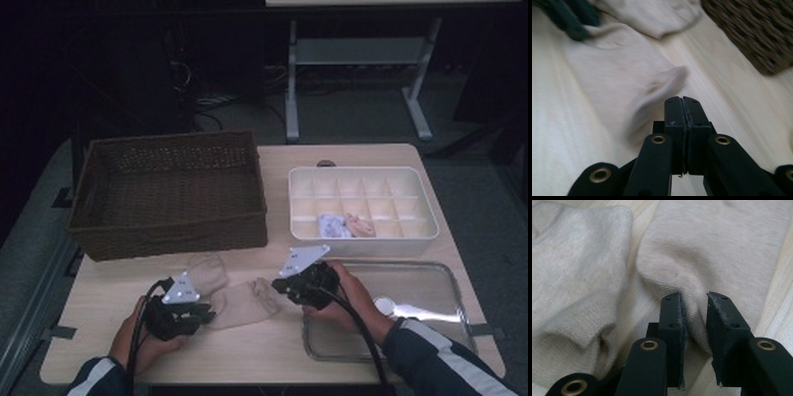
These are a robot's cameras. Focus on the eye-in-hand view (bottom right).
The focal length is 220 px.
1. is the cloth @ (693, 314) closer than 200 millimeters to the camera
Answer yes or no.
Yes
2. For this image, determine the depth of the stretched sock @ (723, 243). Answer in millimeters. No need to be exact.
About 129 millimeters
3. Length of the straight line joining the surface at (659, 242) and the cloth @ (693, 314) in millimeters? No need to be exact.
About 44 millimeters
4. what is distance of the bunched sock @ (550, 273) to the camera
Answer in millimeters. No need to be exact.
About 111 millimeters
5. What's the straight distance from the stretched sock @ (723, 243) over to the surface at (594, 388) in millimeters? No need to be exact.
About 107 millimeters
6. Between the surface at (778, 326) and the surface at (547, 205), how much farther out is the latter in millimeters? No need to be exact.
About 33 millimeters
